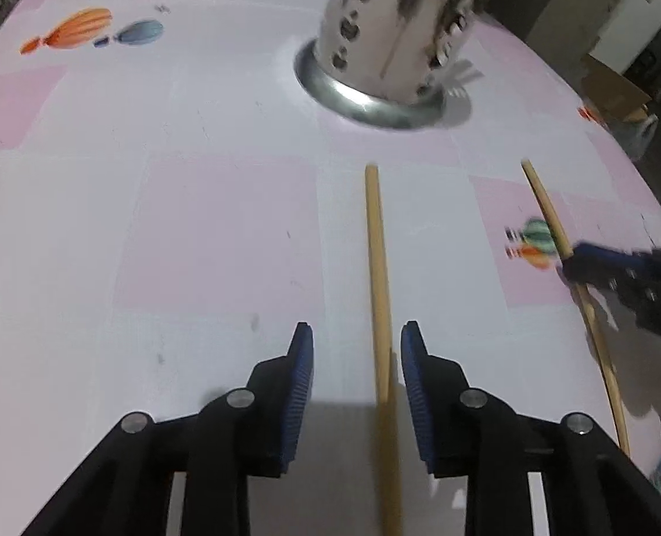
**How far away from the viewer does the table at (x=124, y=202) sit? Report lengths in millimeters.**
About 160 mm.

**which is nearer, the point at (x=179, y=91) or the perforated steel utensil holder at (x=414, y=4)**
Looks like the perforated steel utensil holder at (x=414, y=4).

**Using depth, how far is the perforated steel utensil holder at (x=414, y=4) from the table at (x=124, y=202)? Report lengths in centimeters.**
~18.5 cm

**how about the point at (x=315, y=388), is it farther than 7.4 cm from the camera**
yes

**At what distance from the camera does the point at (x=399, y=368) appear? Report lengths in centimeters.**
It's roughly 15.5 cm from the lens.

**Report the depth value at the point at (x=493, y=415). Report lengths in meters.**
Approximately 0.070 m.

